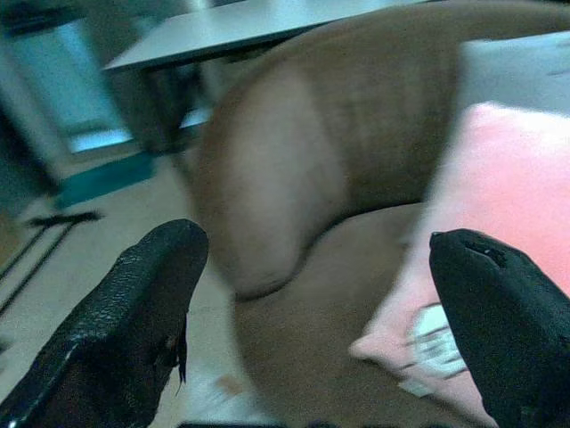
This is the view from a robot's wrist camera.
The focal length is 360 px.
How much further from the camera does the spot at pixel 432,218 appear to be than the spot at pixel 506,357 in m? Roughly is fine.
=> Close to 0.39m.
From this vantage point, how far off is the spot at pixel 346,226 in m? Roughly is fine.
=> Approximately 0.74m.
What distance separates the spot at pixel 534,200 from the spot at pixel 129,262 in m? Roughly is fine.
=> Looks like 0.43m.
